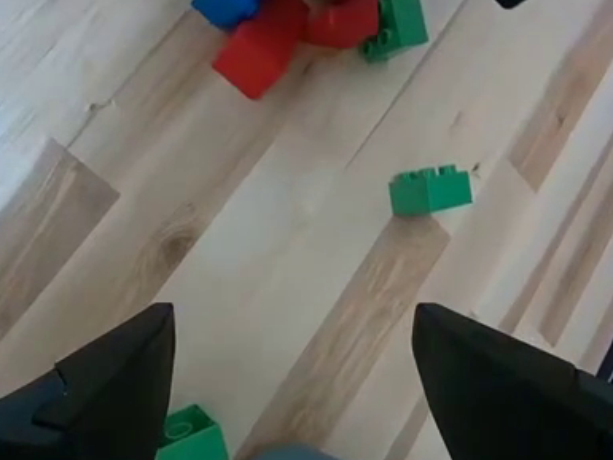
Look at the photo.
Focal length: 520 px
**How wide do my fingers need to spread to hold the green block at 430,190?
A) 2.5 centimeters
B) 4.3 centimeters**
A)

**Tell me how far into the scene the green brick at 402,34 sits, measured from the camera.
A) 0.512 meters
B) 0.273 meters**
B)

